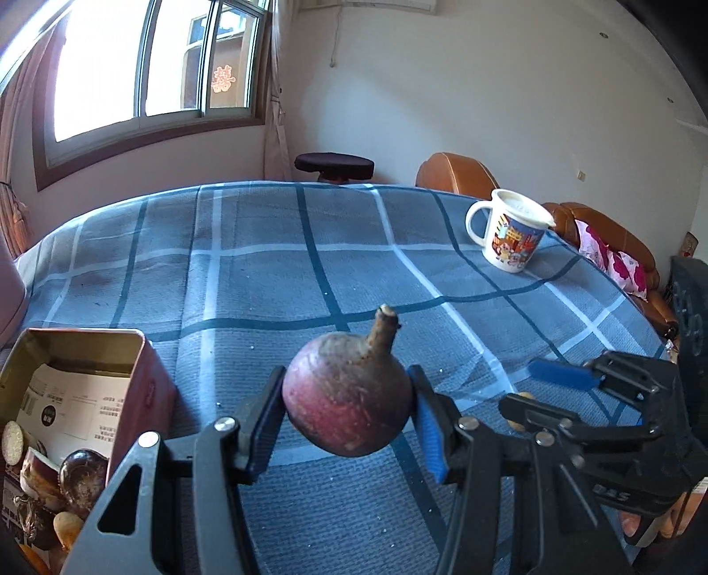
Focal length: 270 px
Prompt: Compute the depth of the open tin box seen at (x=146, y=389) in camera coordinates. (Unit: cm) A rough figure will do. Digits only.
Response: 11

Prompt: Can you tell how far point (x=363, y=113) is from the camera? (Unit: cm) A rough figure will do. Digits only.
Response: 188

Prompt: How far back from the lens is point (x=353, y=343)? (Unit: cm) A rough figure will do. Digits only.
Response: 9

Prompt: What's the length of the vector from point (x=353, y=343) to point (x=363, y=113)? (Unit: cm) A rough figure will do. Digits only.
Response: 241

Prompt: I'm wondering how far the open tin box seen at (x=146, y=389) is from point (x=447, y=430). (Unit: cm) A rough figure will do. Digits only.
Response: 14

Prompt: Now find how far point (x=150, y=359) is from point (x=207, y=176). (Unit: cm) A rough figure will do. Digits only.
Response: 169

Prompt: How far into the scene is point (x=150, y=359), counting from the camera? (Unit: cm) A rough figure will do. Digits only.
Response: 12

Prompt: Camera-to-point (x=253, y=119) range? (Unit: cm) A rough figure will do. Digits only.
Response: 162

